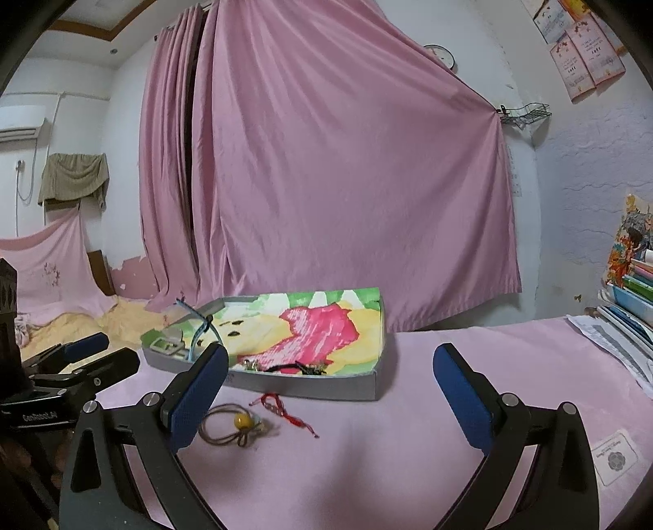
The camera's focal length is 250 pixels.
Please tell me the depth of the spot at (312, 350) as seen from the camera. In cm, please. I'd say 33.4 centimeters.
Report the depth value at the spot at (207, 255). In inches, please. It's roughly 45.0 inches from the lens.
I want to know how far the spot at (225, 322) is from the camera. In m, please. Roughly 0.451 meters.
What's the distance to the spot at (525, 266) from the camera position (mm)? Approximately 1000 millimeters.
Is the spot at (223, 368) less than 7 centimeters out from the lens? No
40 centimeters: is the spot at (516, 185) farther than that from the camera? Yes
